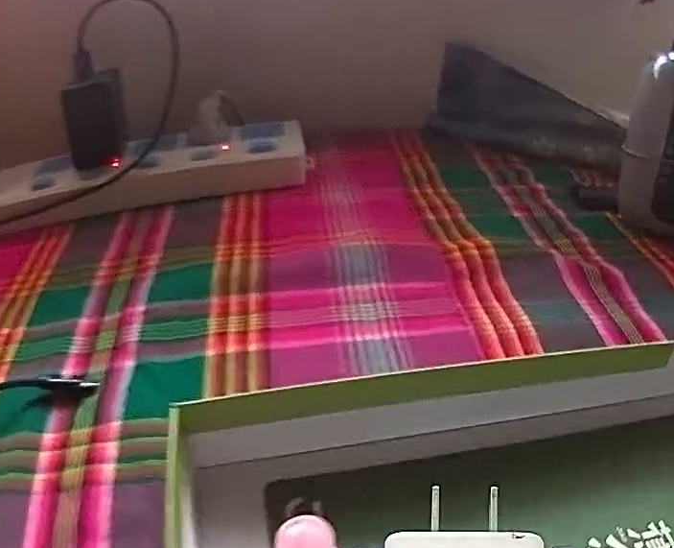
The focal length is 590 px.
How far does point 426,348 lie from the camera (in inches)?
10.67

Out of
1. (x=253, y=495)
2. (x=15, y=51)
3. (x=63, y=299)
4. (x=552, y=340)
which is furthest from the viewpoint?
(x=15, y=51)

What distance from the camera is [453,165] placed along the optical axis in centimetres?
45.7

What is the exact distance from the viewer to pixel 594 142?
46.0 cm

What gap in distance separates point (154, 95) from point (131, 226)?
15.1cm

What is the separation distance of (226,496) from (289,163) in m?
0.26

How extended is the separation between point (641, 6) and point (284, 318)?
436 millimetres

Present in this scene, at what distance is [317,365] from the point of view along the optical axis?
0.862ft

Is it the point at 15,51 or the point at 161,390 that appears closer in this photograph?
the point at 161,390

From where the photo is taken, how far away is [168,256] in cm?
34.6

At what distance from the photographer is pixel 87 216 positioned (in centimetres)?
40.2

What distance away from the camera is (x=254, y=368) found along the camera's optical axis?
0.860 feet

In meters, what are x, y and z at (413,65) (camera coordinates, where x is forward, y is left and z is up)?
(0.487, -0.058, 0.181)

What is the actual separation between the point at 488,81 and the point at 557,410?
13.25 inches

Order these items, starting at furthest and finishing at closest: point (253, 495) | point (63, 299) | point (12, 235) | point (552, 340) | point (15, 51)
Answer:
point (15, 51)
point (12, 235)
point (63, 299)
point (552, 340)
point (253, 495)

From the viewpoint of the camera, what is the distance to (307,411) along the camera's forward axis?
20.7cm

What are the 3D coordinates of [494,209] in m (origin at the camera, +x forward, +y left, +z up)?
(0.394, -0.105, 0.046)

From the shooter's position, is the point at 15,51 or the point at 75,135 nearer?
the point at 75,135

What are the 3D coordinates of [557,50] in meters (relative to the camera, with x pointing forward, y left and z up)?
(0.481, -0.183, 0.210)

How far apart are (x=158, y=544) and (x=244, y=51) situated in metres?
0.40

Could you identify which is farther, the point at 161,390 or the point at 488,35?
the point at 488,35

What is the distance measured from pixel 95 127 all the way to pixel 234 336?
8.73 inches

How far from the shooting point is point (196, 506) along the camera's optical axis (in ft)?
0.64
